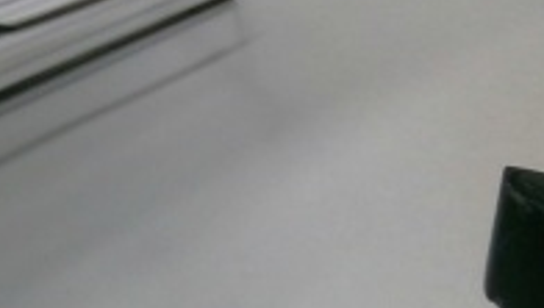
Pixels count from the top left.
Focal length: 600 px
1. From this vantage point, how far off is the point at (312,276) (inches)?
8.0 in
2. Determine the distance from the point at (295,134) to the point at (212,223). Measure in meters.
0.055 m
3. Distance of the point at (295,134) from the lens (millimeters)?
240 mm
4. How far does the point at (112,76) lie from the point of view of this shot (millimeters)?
236 mm
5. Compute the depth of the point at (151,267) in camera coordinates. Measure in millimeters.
189 mm
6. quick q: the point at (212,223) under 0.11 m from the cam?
no
